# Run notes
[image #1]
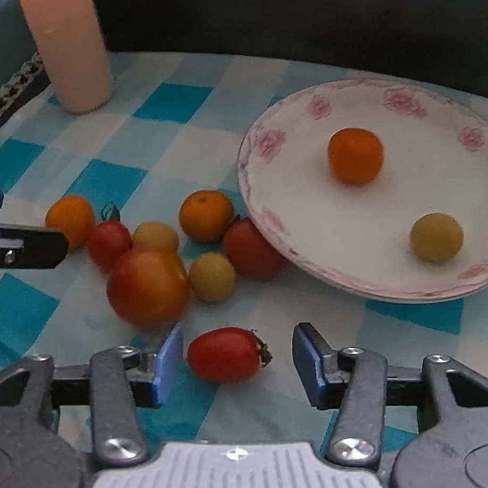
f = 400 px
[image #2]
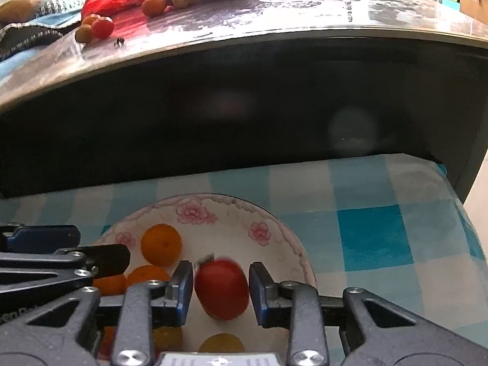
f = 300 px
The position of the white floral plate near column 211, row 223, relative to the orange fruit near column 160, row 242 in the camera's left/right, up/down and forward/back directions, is 0.04 m right, 0.01 m up and 0.02 m forward.
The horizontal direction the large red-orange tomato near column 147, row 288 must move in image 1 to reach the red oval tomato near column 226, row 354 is right.
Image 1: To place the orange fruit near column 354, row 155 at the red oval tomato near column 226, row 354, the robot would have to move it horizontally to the left in the image.
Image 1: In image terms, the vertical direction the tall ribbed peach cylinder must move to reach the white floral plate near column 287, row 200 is down.
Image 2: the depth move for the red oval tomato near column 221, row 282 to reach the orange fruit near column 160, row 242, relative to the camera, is farther
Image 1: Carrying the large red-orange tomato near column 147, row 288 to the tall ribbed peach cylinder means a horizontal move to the left in the frame.
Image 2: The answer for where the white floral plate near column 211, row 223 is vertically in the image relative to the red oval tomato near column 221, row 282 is up.
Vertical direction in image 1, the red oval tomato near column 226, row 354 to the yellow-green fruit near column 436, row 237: up.
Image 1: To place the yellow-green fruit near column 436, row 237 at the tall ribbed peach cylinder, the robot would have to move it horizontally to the left in the image.
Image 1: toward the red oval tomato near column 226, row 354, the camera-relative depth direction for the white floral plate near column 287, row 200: closer
